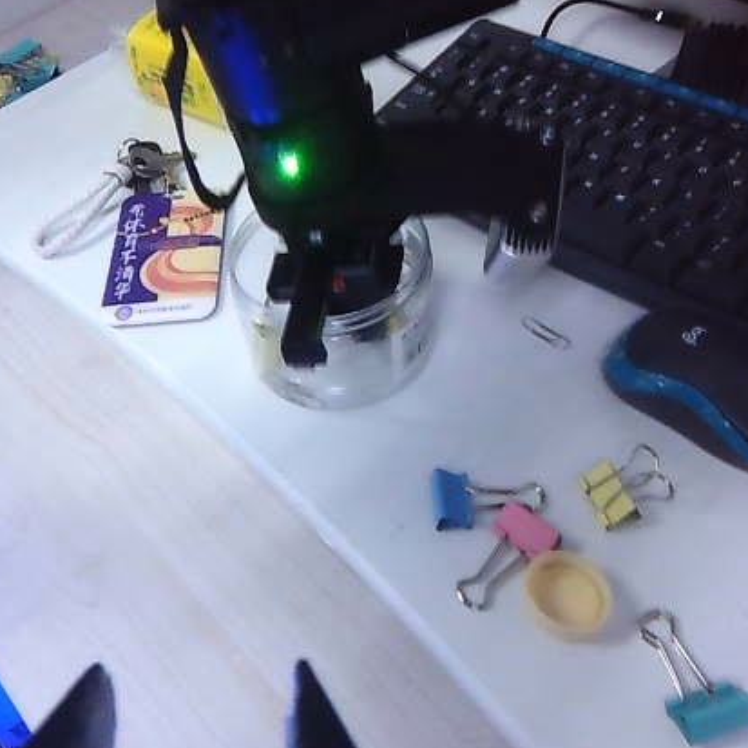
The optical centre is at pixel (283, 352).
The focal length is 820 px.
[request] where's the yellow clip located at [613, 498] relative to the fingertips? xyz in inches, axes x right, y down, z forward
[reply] (5.8, 1.0, 10.0)
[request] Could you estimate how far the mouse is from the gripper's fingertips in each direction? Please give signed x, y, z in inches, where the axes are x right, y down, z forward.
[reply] (7.7, -0.9, 10.0)
